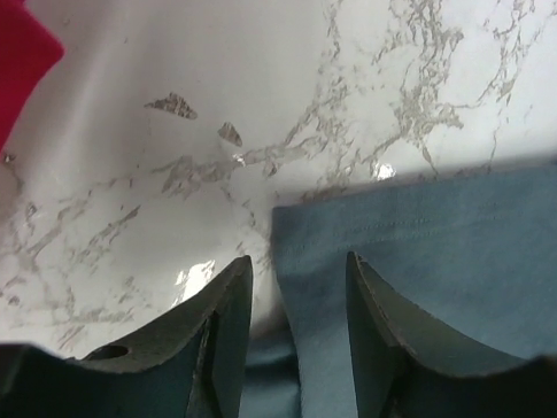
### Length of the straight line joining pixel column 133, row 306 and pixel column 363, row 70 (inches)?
Best guess: 4.5 in.

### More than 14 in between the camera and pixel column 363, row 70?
No

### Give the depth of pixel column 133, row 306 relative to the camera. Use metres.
0.156 m, roughly.

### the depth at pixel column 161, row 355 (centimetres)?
7.3 cm.

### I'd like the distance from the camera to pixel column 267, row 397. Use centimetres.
Roughly 17.5 cm from the viewpoint.

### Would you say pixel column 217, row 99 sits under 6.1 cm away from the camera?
No

